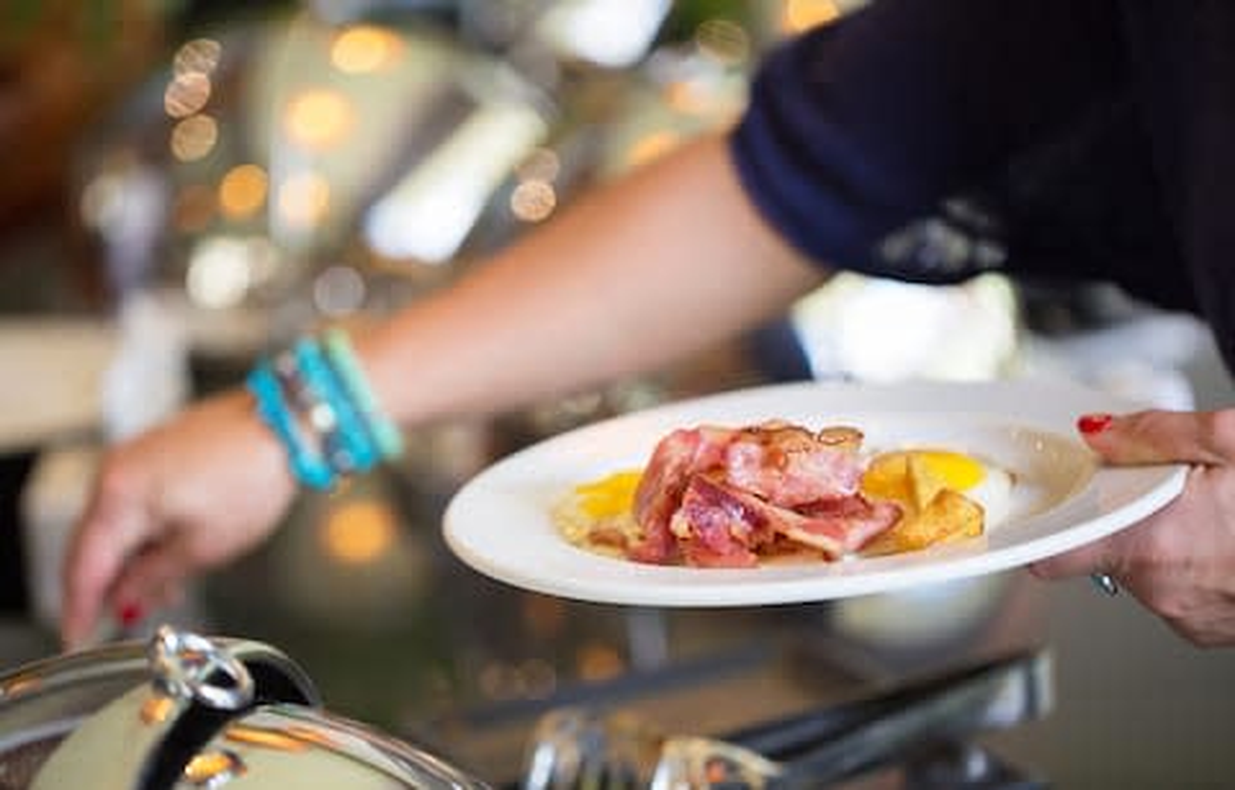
Operator: Not the length, the width: how wide is the turquoise beaded bracelet located at (322, 410)?
Robot: Approximately 0.064 metres.
Operator: Give an estimate of the overall length of the white plate.
Robot: Approximately 0.251 metres.
Operator: which is deeper the fried egg located at (940, 477) or the turquoise beaded bracelet located at (322, 410)
Robot: The turquoise beaded bracelet.
